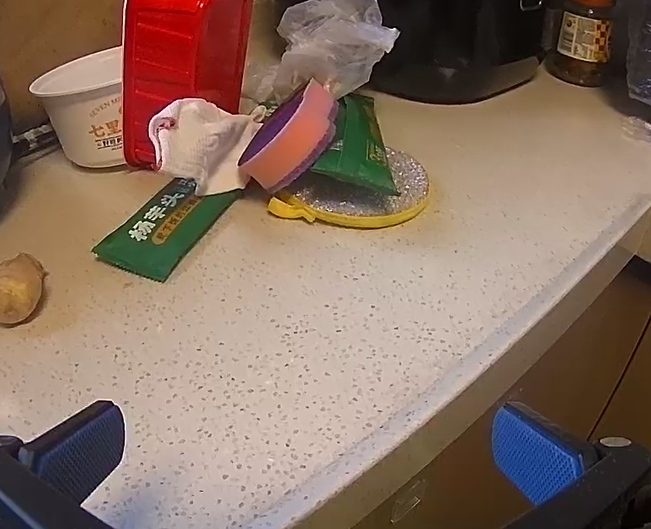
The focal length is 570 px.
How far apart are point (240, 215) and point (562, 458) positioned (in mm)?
324

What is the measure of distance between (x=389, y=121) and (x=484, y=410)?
0.314 m

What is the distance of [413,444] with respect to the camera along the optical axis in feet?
0.851

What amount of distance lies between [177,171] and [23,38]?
0.952ft

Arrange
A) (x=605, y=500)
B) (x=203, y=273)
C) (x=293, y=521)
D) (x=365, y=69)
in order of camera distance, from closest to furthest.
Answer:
(x=605, y=500) → (x=293, y=521) → (x=203, y=273) → (x=365, y=69)

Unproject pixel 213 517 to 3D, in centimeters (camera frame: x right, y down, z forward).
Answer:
(-4.7, 10.6, 21.9)

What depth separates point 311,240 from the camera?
0.372 metres

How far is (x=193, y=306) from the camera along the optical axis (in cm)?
32.3

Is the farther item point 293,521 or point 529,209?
point 529,209

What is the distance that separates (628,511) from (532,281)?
27.4 centimetres

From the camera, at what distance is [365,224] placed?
376 millimetres

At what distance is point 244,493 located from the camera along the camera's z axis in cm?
22.8

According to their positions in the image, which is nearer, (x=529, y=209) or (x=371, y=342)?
(x=371, y=342)

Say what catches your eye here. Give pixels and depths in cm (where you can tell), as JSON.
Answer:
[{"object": "speckled bench", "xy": [339, 307], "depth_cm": 32.1}, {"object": "scrunched clear plastic bag", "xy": [335, 37]}, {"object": "crumpled white tissue", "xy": [206, 143], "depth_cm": 36.2}, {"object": "jar", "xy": [586, 37], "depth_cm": 58.0}, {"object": "green snack wrapper", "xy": [164, 231], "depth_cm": 36.1}, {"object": "white paper bowl", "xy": [84, 109], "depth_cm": 40.7}]

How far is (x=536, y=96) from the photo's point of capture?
23.14 inches

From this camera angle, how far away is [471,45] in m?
0.512

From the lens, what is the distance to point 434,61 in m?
0.525

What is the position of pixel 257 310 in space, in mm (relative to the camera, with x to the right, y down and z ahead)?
(-39, 26, 321)
